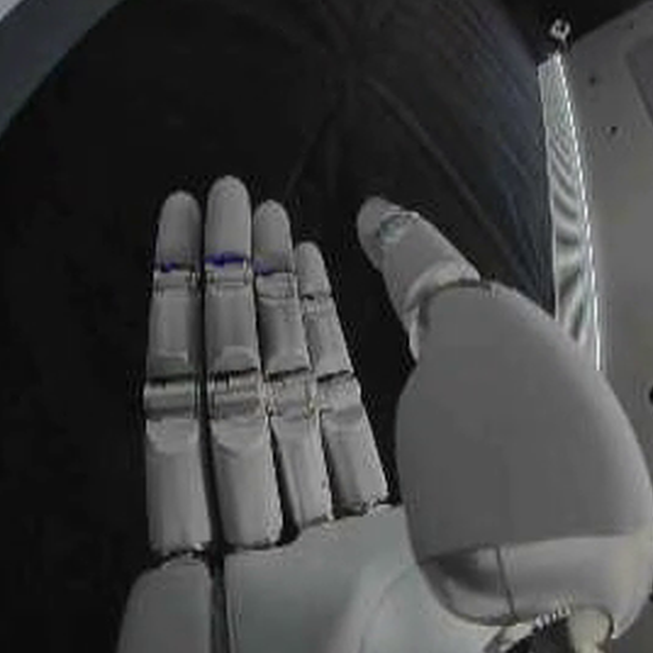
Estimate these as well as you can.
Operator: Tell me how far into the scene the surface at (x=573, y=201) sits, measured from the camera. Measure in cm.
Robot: The depth is 142.0 centimetres.
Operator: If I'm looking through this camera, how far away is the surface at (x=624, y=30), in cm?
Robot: About 130.1 centimetres from the camera.
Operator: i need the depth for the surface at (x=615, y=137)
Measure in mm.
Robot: The surface at (x=615, y=137) sits about 1280 millimetres away.
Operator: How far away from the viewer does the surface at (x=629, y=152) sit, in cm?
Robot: The camera is 116.2 centimetres from the surface at (x=629, y=152).
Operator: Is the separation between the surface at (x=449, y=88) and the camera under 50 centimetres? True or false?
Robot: False.
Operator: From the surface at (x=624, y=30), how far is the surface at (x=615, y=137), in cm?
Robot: Around 94.0 centimetres.
